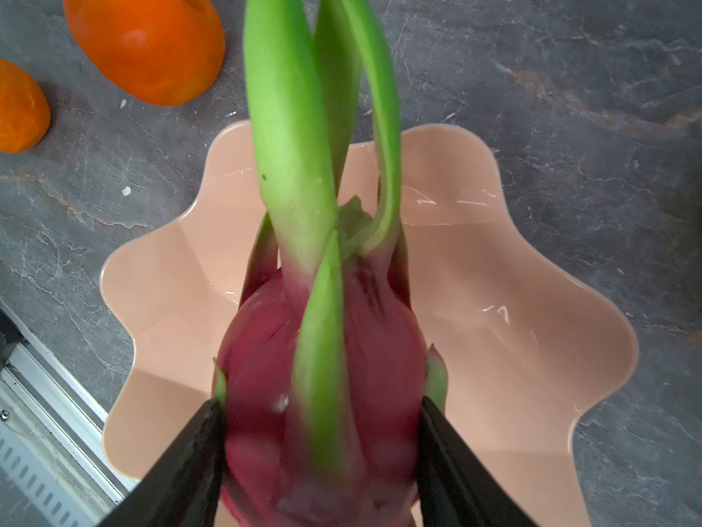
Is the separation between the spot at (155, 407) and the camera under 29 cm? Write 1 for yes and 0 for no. 1
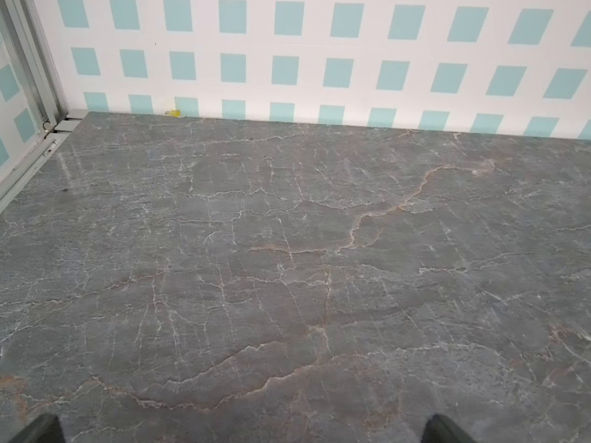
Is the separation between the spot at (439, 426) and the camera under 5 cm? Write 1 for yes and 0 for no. 0
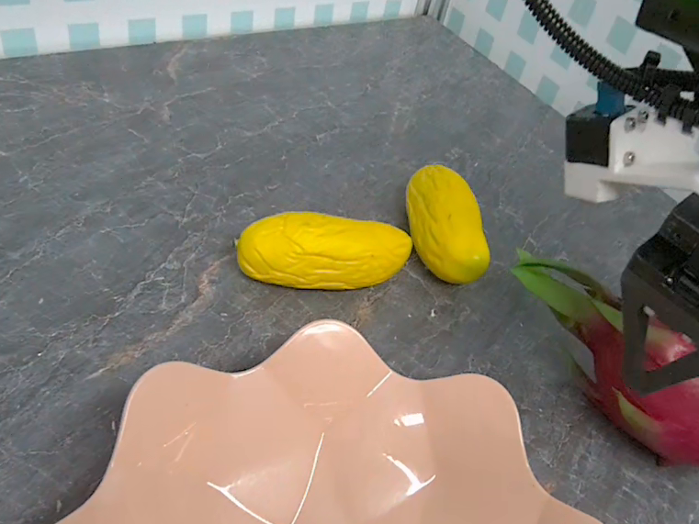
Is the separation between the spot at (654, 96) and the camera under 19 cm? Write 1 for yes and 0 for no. 0
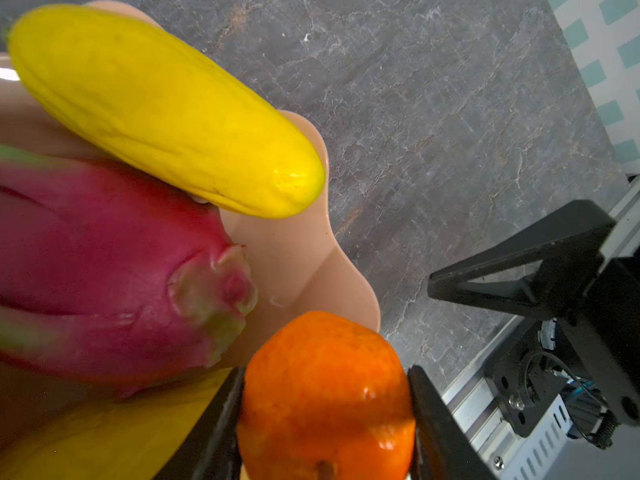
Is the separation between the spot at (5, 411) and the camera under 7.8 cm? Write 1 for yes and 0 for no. 0
